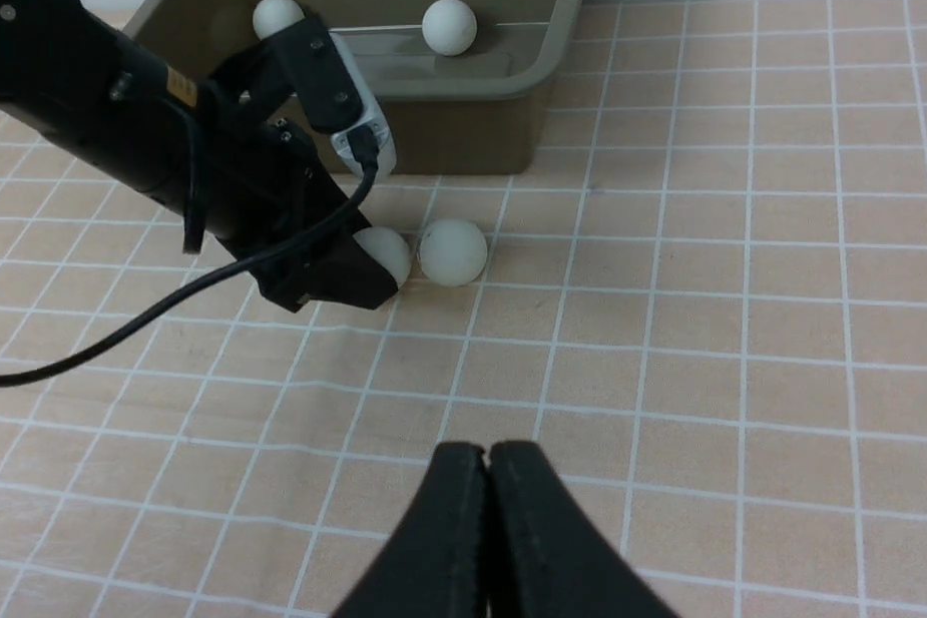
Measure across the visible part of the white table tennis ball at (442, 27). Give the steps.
Real span: about 4.0 cm
Opposite edges: (422, 27), (476, 27)
Apparent span = 476 - 422 = 54 px
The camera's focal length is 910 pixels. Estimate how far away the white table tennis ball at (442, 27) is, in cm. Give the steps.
Depth = focal length * real span / apparent span = 910 * 4.0 / 54 = 67.4 cm
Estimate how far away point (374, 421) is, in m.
0.472
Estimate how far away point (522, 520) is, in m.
0.093
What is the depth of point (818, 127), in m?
0.550
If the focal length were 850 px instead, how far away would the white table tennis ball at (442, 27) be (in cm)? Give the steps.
Depth = focal length * real span / apparent span = 850 * 4.0 / 54 = 63.0 cm
